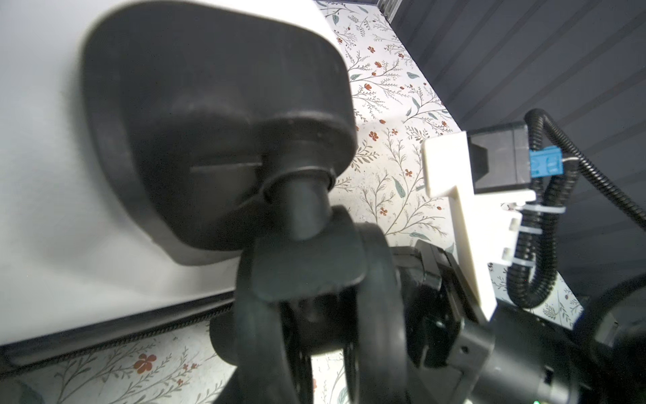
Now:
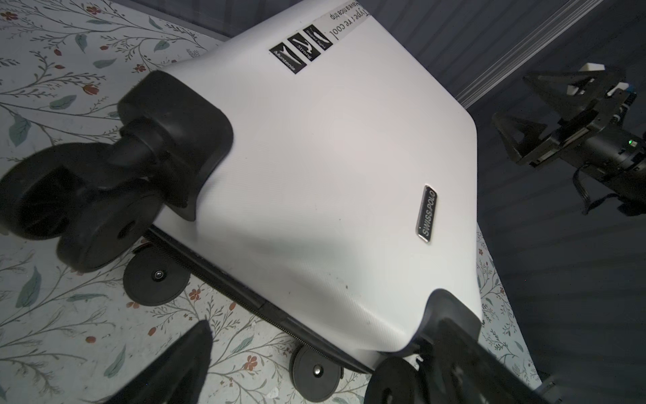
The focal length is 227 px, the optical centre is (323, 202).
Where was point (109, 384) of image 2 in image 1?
out of view
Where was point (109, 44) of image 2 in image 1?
out of view
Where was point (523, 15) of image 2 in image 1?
out of view
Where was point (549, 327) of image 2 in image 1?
[586, 236]
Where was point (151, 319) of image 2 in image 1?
out of view
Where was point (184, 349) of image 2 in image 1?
on the gripper
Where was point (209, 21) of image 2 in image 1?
out of view
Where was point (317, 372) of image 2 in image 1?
out of view
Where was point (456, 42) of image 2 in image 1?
out of view
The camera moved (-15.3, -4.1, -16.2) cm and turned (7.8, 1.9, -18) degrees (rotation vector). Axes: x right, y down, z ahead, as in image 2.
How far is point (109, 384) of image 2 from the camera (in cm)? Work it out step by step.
In image 1: out of view, so can't triangulate
Estimated depth ≈ 22.0 cm
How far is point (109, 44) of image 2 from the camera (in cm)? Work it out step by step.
In image 1: out of view, so can't triangulate
Estimated depth ≈ 34.3 cm
